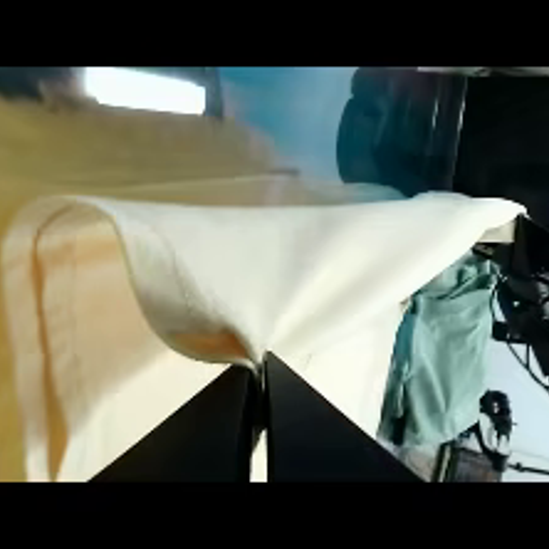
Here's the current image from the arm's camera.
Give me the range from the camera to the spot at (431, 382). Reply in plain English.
Judging by eye, the spot at (431, 382) is 100.6 cm from the camera.
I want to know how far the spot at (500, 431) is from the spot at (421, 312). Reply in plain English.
The estimated distance from the spot at (421, 312) to the spot at (500, 431) is 228.0 cm.
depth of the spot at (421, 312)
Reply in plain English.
The spot at (421, 312) sits 96.1 cm from the camera.
